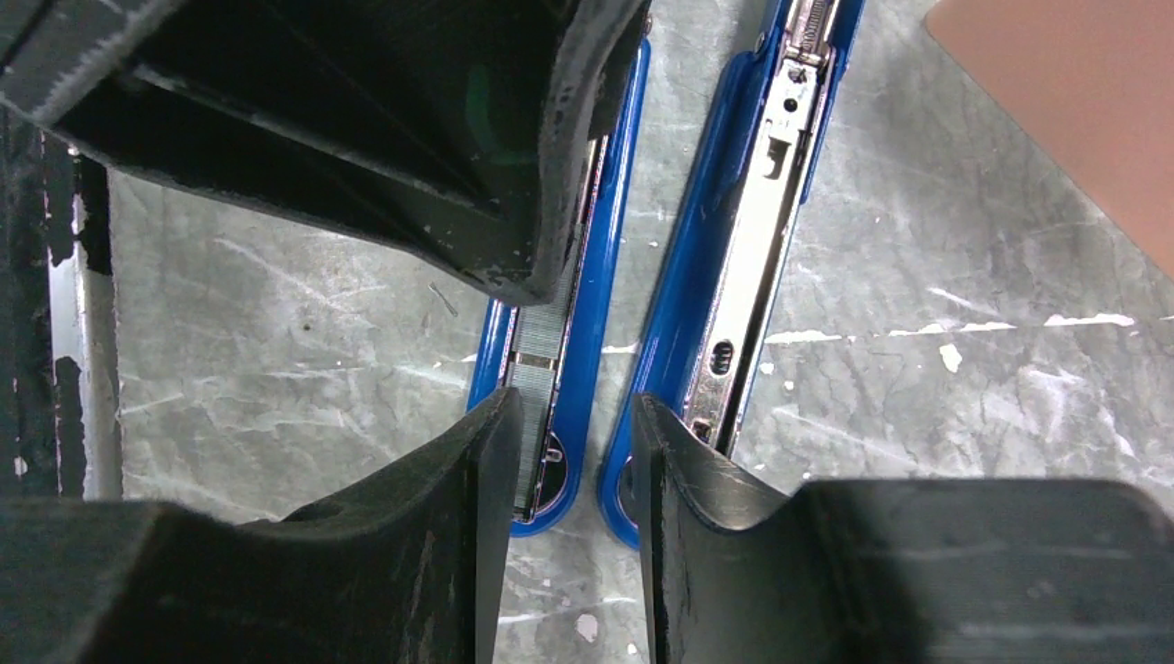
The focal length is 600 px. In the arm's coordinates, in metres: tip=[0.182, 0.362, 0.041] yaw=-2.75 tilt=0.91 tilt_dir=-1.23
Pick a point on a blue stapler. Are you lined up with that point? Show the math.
Blue stapler: at (780, 79)
Going straight down, the gripper lands at: (572, 397)
Offset right in the picture: about 0.056 m
Offset up in the picture: about 0.087 m
Picture right, in the arm's axes = (cos(yaw), sin(yaw)) = (cos(-2.75), sin(-2.75)) = (-0.924, -0.382)
Picture up, in the arm's axes = (-sin(yaw), cos(yaw)) = (0.382, -0.924)
Move = offset right * picture right + offset up * picture up = 0.056 * (-0.924, -0.382) + 0.087 * (0.382, -0.924) = (-0.019, -0.102) m
Target = tip + move = (0.182, 0.362) + (-0.019, -0.102) = (0.163, 0.260) m
Distance to move = sqrt((-0.019)^2 + (-0.102)^2) = 0.104 m
Lined up (within 0.02 m)? 0.104 >= 0.02, so no
